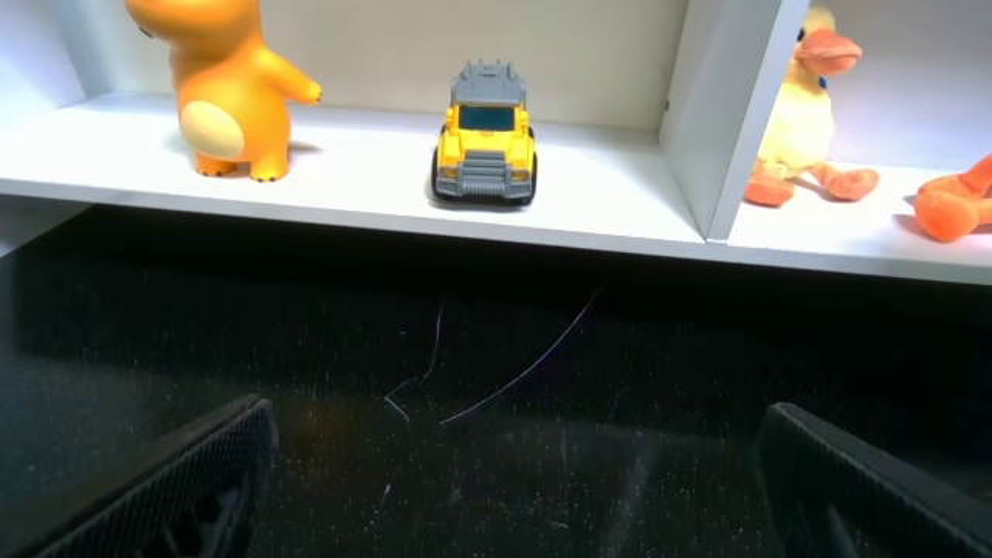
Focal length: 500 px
Q: A pointer held at the toy truck should indicate the soft plush duckling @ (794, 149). Which way in the image does it aim horizontally, right or left?
A: Right.
Q: A point one quarter of the way from the orange toy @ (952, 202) toward the soft plush duckling lies on which side of the orange toy, right or left?
A: Left.
Q: A hand reaching in from which edge of the photo is less likely to knock the orange toy, right or left?
A: Left.
